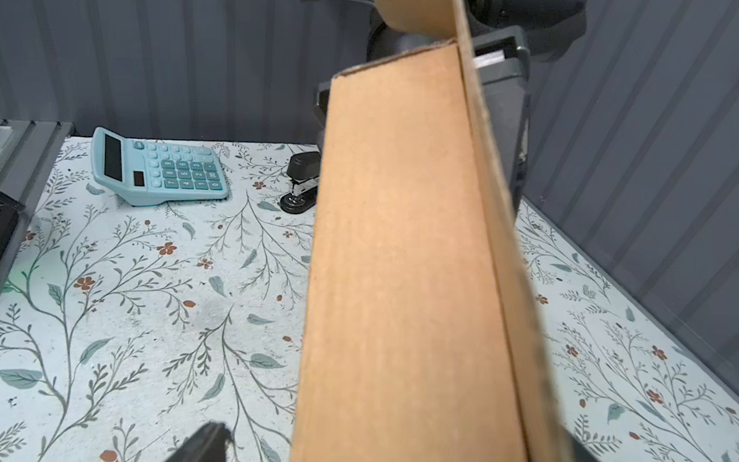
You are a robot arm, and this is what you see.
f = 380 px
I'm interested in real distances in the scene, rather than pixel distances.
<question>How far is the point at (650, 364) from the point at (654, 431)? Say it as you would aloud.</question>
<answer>Nine centimetres</answer>
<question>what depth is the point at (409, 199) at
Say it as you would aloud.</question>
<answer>Eleven centimetres</answer>
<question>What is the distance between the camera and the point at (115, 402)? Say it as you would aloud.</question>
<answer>Thirty centimetres</answer>
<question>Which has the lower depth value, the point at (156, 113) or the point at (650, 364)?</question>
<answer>The point at (650, 364)</answer>
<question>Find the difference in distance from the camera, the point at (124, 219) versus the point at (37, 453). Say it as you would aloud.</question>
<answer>Eighteen centimetres</answer>
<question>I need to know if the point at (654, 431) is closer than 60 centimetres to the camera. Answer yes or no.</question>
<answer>Yes</answer>
